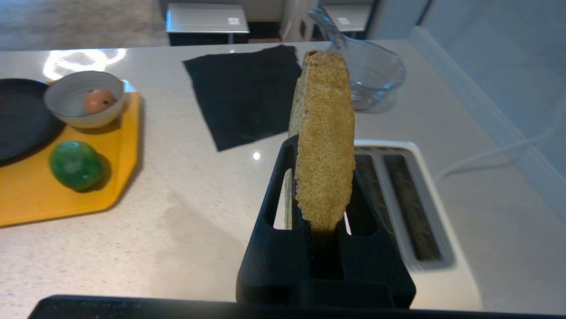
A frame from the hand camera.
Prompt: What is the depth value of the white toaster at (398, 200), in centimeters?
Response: It's 30.3 centimeters away.

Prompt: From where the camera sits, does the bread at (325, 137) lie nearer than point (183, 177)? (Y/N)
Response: Y

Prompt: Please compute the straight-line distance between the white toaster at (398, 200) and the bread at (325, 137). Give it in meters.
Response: About 0.245 meters apart.

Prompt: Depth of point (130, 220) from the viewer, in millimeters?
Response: That's 418 millimeters.

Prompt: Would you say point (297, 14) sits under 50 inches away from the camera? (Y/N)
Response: N

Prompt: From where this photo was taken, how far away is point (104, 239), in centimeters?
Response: It's about 39.8 centimeters away.

